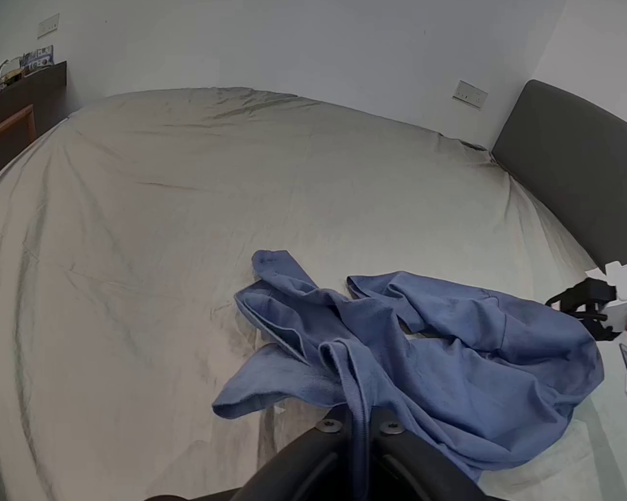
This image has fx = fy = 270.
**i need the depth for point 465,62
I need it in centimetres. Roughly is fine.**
95cm.

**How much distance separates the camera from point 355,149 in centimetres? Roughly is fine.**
71cm.

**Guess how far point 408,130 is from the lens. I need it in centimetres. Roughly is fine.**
105cm.

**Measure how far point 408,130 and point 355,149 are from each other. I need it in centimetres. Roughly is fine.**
50cm.

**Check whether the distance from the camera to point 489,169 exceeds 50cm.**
Yes.

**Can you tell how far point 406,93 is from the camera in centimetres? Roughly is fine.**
109cm.

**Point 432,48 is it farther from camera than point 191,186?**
Yes.

